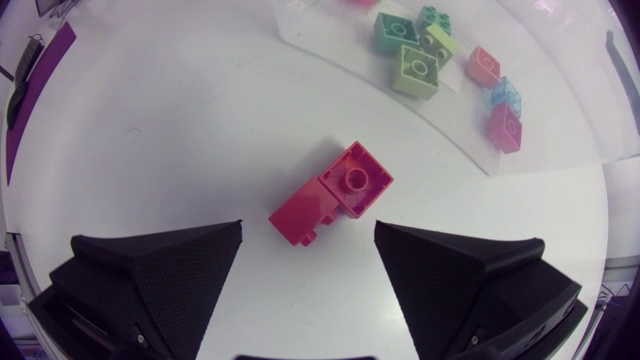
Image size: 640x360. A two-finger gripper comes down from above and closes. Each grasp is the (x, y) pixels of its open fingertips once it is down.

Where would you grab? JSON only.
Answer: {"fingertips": [[363, 39], [452, 74]]}

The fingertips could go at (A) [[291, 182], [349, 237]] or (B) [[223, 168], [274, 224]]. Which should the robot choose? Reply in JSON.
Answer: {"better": "A", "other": "finger_hits_object"}

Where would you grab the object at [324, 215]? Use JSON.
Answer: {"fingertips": [[300, 167], [359, 235]]}

